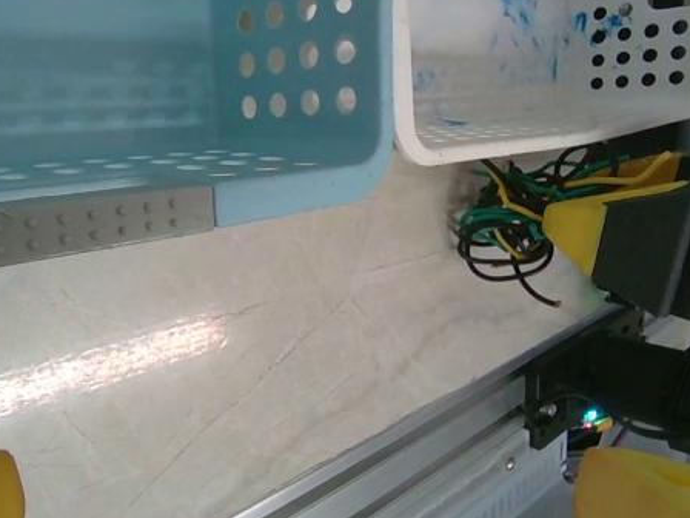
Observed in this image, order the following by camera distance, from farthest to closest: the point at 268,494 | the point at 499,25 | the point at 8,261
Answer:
the point at 499,25 > the point at 268,494 > the point at 8,261

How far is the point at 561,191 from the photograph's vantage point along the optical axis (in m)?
0.342

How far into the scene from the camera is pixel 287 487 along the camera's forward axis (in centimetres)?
29.2

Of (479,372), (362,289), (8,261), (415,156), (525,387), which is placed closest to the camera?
(8,261)

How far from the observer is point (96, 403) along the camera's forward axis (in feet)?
0.704

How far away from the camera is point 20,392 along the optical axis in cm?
19.4

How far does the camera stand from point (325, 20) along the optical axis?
18.7 centimetres

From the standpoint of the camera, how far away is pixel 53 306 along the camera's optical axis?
7.81 inches

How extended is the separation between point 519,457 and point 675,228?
249mm

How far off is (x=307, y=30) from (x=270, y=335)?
13.5 centimetres

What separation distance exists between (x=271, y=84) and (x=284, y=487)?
190 mm

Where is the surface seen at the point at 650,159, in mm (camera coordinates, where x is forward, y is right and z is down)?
(344, 167, -55)

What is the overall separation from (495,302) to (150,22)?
0.930 ft

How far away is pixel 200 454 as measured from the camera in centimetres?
25.2

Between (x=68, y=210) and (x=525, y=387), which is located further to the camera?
(x=525, y=387)

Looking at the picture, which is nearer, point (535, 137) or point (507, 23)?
point (535, 137)

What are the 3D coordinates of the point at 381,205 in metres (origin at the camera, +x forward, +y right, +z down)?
(0.313, 0.018, -0.027)

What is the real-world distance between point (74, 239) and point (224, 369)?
145 millimetres

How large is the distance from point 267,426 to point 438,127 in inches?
6.64

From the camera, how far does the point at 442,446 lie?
1.270 feet

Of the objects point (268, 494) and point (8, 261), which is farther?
point (268, 494)

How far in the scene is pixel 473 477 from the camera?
41.8 cm

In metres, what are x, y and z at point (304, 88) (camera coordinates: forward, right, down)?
(0.197, -0.014, -0.056)
